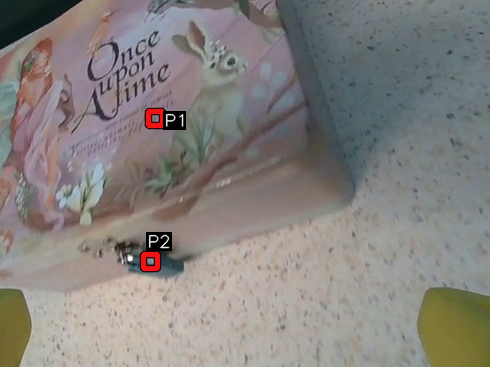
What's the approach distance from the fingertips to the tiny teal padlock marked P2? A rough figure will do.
10 centimeters
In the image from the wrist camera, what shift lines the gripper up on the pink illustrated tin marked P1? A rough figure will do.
left: 3 centimeters, up: 0 centimeters
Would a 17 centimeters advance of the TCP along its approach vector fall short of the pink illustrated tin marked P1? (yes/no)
no
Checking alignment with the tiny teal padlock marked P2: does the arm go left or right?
left
